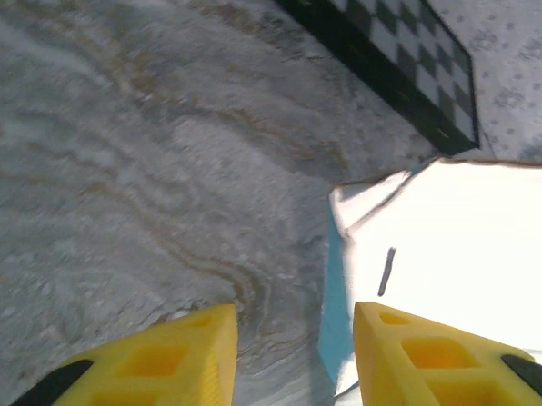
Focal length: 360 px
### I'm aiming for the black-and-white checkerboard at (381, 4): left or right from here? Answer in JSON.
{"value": "right"}

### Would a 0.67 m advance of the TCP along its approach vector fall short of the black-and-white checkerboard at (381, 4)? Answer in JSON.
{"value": false}

